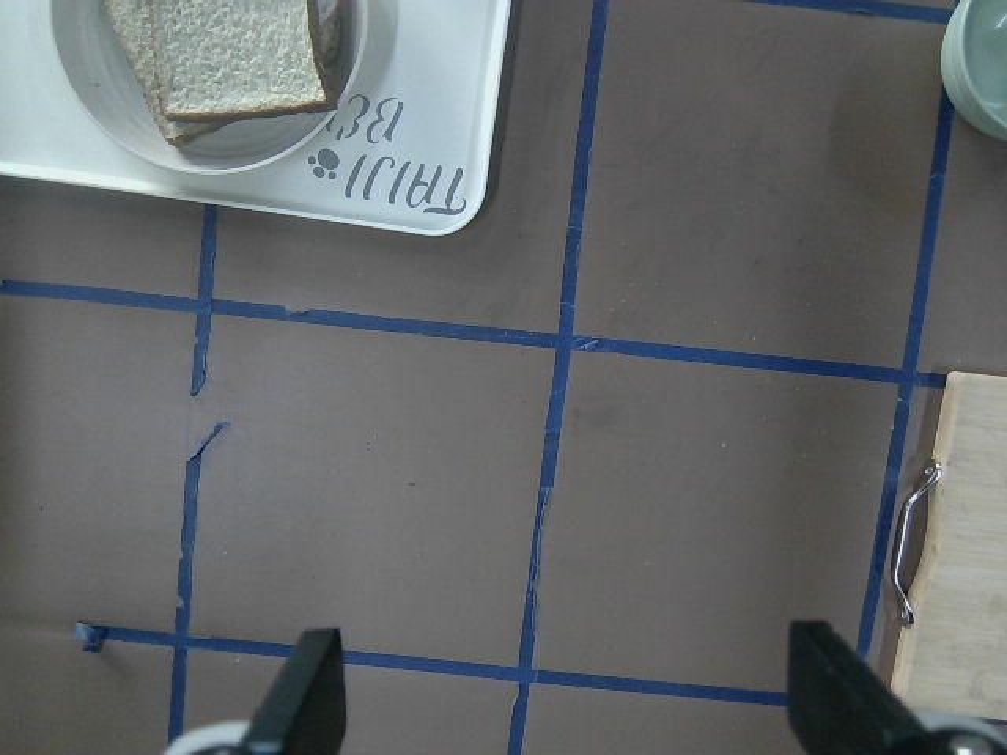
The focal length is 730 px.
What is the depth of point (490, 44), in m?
0.468
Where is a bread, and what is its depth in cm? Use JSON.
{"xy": [236, 58], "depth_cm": 41.5}
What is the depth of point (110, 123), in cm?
47.3
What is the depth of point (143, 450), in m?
0.490
